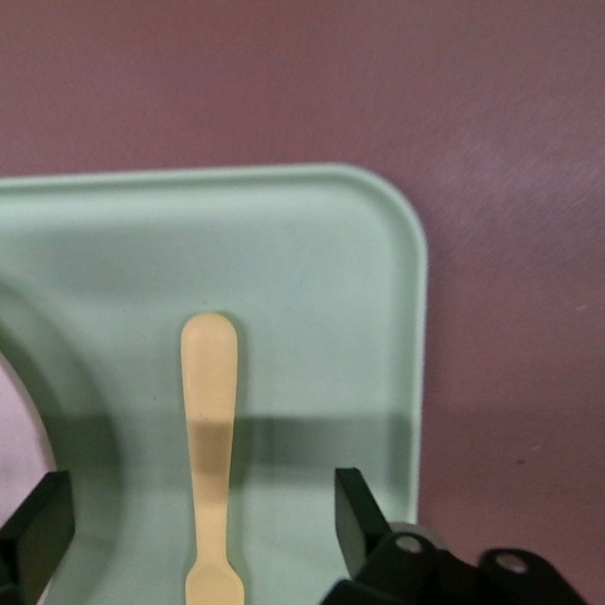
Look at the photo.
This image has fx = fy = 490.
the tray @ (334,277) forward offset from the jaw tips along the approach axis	3cm
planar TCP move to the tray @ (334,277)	5cm right; 7cm up
